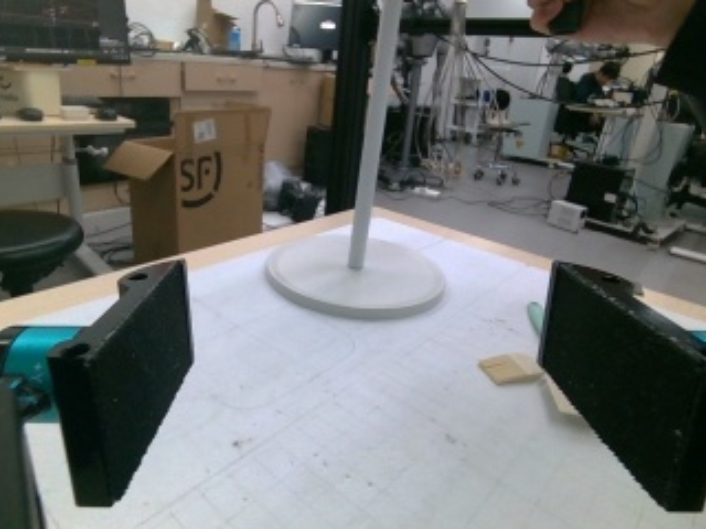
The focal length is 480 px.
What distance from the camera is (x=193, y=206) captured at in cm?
182.7

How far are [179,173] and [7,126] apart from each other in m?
0.559

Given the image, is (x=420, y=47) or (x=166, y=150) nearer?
(x=166, y=150)

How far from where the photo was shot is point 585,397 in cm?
9.2

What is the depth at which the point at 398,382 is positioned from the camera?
38.9 centimetres

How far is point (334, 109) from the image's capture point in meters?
1.558

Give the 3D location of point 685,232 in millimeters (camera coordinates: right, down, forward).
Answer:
(2212, -214, 3341)

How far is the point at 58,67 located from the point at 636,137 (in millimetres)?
3289

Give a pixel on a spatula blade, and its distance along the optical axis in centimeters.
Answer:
[512, 366], 41.7 centimeters

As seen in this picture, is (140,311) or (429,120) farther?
(429,120)

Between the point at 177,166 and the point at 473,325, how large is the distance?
1497 millimetres

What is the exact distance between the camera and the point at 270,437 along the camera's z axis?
31.7 cm

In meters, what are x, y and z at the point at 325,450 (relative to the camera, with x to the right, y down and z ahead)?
(-0.019, 0.122, 0.312)

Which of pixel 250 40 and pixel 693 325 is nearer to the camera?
pixel 693 325

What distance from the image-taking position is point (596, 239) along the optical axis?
9.783 ft

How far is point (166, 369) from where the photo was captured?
86 millimetres

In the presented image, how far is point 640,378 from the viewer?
0.078m
